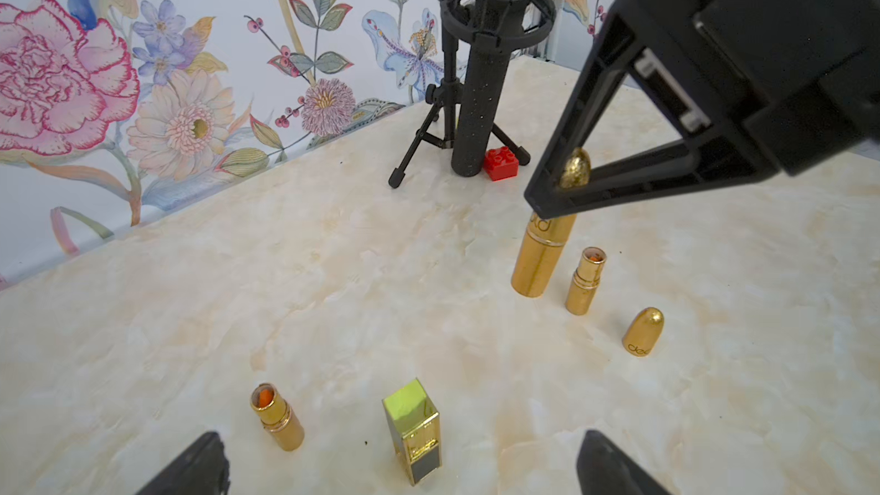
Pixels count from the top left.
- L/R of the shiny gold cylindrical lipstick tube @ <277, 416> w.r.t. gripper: Left.
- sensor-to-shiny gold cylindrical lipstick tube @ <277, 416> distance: 231 mm.
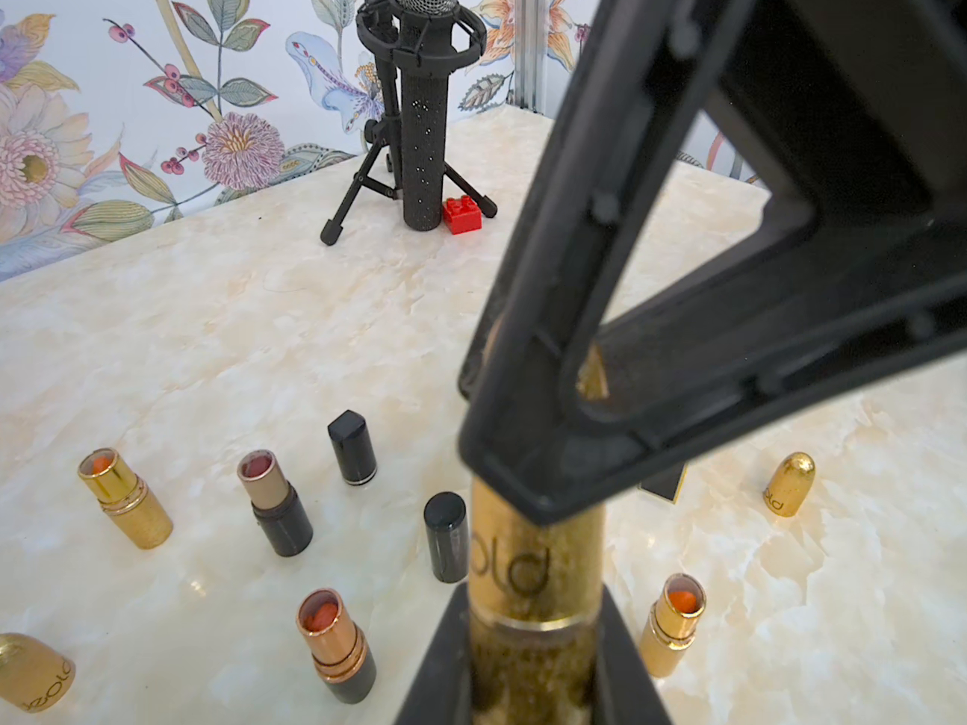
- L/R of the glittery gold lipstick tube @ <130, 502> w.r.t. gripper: Left.
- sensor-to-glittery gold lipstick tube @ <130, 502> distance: 247 mm.
